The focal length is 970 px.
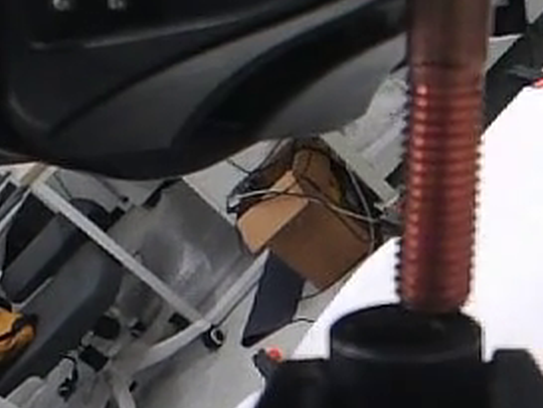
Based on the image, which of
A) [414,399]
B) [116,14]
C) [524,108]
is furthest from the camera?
[524,108]

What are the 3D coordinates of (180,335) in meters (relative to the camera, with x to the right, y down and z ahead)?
(-0.258, 0.375, 2.914)

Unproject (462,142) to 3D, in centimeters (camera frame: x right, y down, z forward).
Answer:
(2.1, -0.7, 10.4)

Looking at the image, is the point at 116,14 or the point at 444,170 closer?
the point at 444,170

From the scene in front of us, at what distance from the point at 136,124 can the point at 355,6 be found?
4.4cm

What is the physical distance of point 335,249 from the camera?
2.751 m

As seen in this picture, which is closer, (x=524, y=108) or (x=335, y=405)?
(x=335, y=405)

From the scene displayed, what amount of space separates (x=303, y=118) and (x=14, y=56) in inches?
1.72

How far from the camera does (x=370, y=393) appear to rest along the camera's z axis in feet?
0.336

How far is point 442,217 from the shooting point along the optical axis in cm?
10.6

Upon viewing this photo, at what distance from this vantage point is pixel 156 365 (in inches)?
117.05

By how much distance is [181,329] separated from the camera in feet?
9.853

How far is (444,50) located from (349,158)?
108.16 inches

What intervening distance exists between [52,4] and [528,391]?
0.080m

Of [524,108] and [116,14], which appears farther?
[524,108]

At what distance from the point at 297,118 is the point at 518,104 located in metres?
0.658

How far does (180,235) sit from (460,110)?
351.2 cm

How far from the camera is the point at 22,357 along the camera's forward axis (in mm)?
2368

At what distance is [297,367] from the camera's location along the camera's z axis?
0.382 feet

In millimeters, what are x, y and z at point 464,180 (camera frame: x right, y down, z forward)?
(21, -3, 105)

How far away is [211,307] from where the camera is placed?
3.022 metres

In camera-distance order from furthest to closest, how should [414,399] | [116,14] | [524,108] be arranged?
[524,108] > [116,14] > [414,399]

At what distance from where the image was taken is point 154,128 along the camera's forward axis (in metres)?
0.142
